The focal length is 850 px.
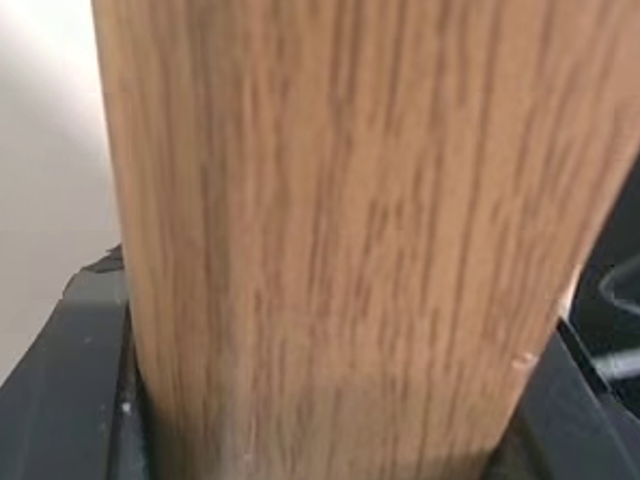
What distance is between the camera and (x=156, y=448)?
6.9cm

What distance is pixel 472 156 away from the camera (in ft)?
0.166

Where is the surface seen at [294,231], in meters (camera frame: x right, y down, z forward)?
(-0.002, -0.001, 0.052)

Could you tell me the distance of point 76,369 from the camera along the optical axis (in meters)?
0.064

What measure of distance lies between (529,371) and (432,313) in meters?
0.010

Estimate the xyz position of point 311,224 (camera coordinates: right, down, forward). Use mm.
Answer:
(-1, -1, 51)

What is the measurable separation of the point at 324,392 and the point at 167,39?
0.088 feet

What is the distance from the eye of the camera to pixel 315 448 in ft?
0.208

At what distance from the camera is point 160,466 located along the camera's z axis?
70 millimetres

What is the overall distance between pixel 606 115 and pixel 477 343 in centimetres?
1.7

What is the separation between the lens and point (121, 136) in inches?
2.06

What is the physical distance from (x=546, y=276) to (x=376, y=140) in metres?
0.016

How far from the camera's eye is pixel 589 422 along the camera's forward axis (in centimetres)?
6.6

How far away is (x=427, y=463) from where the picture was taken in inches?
2.62

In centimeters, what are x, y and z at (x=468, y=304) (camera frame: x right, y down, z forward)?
(0.9, 0.4, 5.7)

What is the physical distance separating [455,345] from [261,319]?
0.013 m

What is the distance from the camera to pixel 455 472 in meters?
0.068
